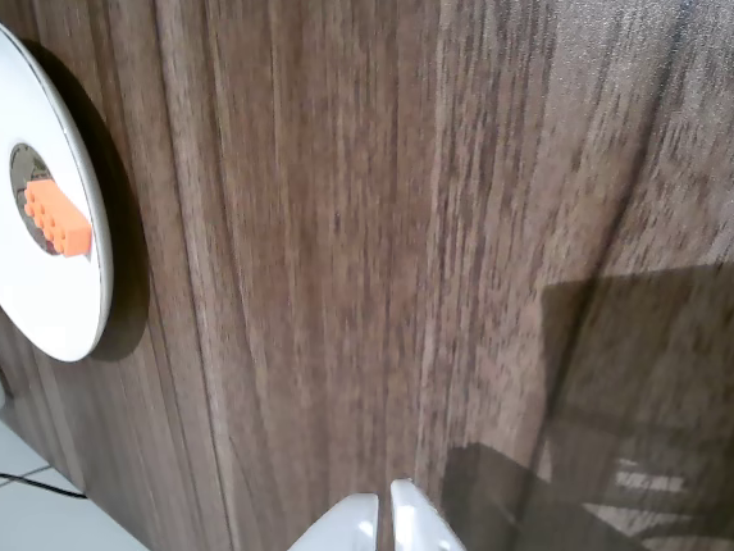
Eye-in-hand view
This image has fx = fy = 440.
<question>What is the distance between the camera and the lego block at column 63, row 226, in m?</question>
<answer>0.203m.</answer>
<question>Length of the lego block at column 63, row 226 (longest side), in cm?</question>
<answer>4.2cm.</answer>
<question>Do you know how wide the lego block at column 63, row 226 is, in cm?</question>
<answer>1.9cm.</answer>
